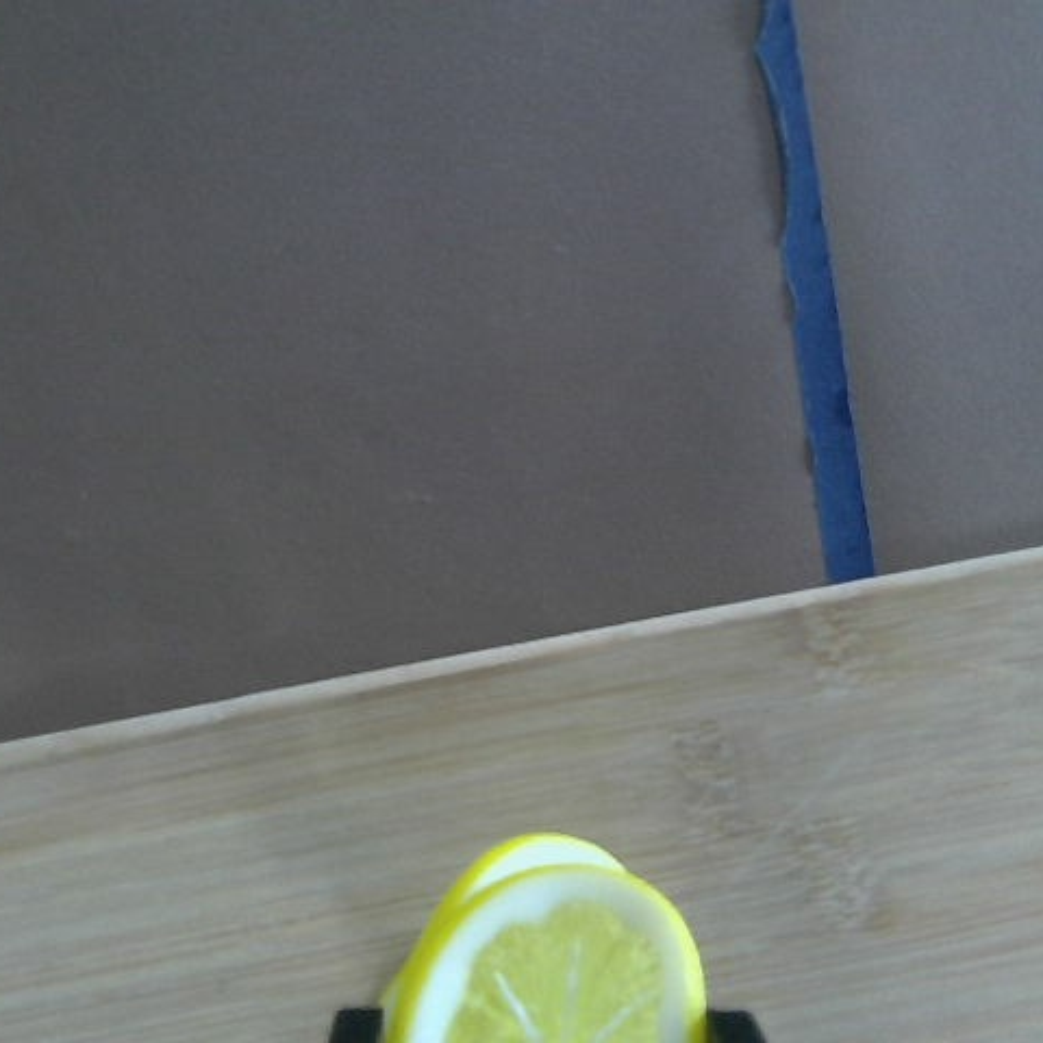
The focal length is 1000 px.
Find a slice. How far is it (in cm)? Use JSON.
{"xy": [566, 954], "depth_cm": 14.7}
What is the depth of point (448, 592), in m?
0.21
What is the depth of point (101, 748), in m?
0.20
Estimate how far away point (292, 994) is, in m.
0.20
